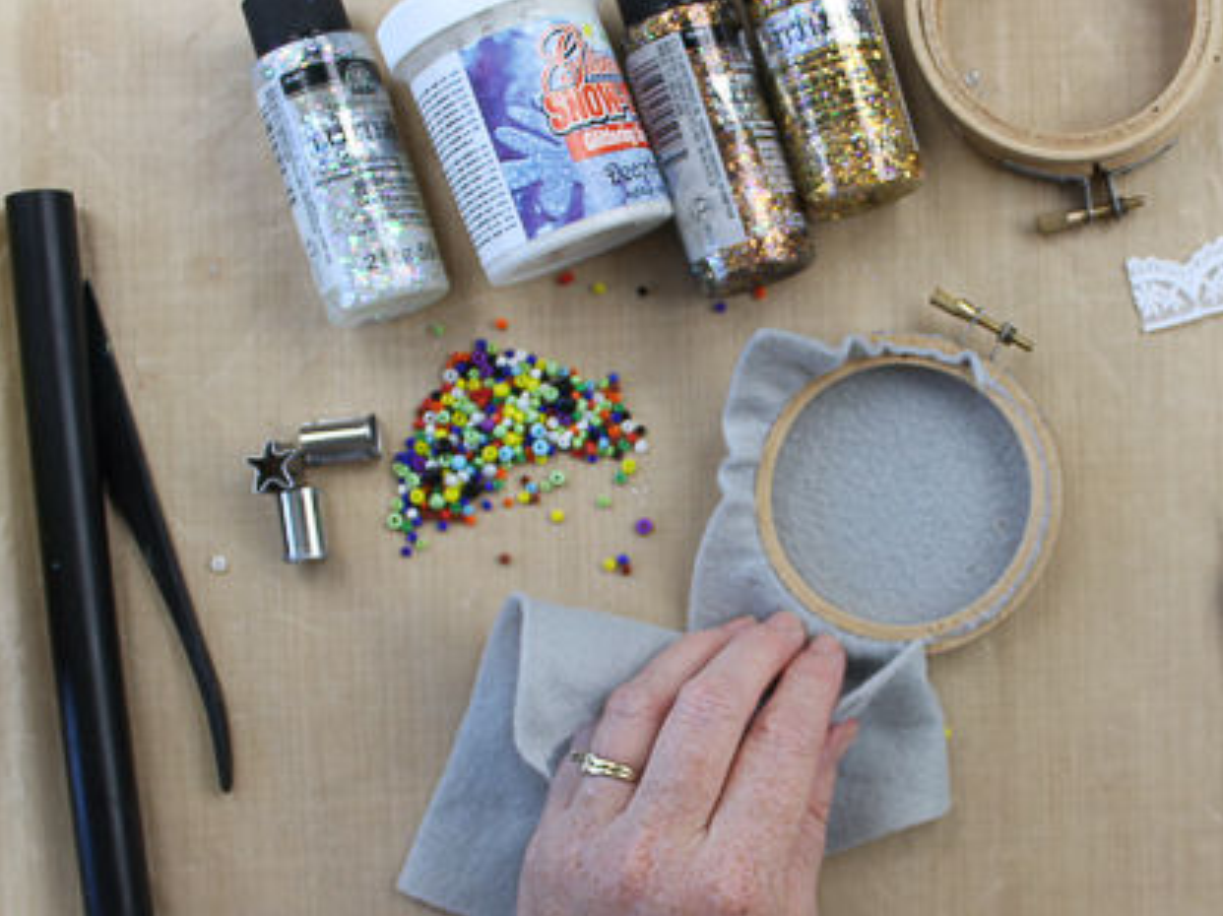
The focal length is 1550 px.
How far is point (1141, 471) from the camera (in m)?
0.43
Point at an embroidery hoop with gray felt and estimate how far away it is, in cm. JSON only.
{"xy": [908, 494], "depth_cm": 41.8}
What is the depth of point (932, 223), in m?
0.43
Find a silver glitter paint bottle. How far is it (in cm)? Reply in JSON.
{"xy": [341, 155], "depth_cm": 40.4}
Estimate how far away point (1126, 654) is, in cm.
43.4
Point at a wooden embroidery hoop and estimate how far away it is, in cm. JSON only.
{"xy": [1032, 524], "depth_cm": 40.9}
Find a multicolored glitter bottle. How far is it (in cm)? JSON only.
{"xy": [819, 42], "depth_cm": 39.6}
